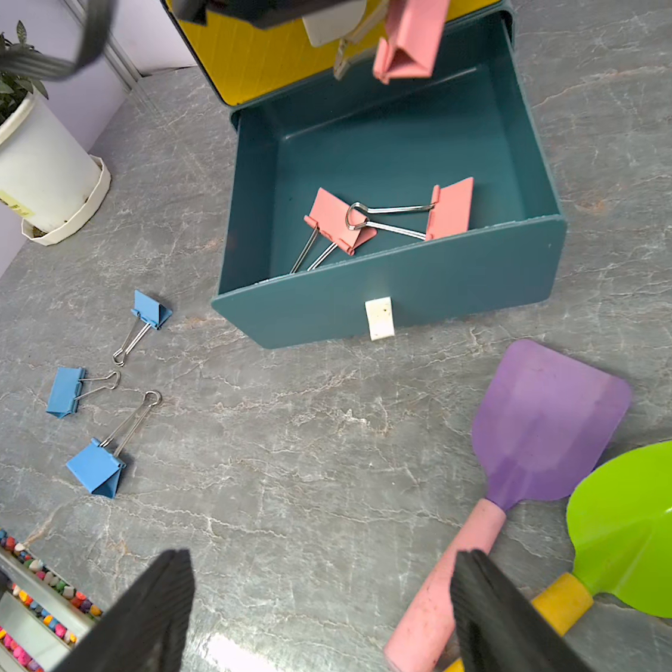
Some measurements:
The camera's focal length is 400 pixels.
the purple scoop near (x=555, y=406) forward offset from the gripper tips along the gripper's axis: 15.0 centimetres.
the purple scoop near (x=555, y=406) lateral position vs fingertips: 14.9 centimetres right.
